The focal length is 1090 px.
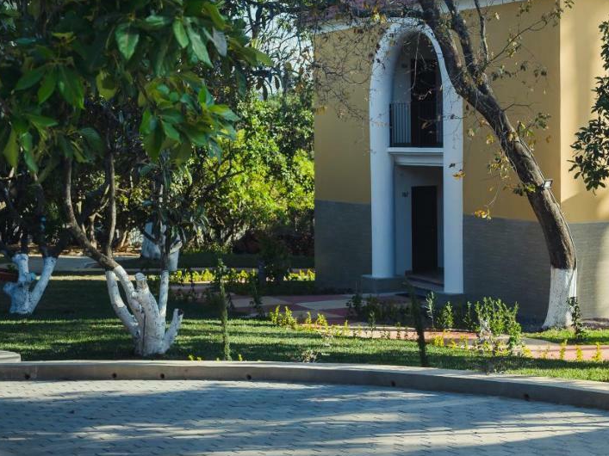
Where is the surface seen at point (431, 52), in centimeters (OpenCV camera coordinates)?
(288, -397, 2440)

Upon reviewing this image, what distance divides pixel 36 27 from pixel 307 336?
9980mm

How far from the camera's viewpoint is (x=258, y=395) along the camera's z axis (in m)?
10.9

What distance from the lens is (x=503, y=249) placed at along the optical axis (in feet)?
66.5

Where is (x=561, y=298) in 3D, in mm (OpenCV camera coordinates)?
(4162, 1142, 17504)

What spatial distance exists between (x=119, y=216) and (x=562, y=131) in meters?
13.6

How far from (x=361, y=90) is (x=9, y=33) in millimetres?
17740

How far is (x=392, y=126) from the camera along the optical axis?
968 inches

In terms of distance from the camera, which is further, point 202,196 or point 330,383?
point 202,196

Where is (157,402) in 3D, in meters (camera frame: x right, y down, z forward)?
(-1.41, 1.67, 10.66)

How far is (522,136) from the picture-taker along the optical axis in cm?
1789

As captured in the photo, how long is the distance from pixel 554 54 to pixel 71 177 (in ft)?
28.4

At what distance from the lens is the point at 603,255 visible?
1945 centimetres

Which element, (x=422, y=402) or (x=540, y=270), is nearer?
(x=422, y=402)

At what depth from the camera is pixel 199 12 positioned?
4996 millimetres

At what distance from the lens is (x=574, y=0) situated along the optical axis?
1898cm

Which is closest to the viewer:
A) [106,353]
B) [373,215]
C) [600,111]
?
[106,353]

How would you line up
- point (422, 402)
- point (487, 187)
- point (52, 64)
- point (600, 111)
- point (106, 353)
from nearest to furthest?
point (52, 64) → point (422, 402) → point (106, 353) → point (600, 111) → point (487, 187)

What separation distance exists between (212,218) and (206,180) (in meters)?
3.68

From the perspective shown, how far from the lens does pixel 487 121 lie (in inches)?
724

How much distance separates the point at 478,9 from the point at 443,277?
29.2ft

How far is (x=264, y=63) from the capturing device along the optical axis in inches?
216

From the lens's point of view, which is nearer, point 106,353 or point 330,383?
point 330,383
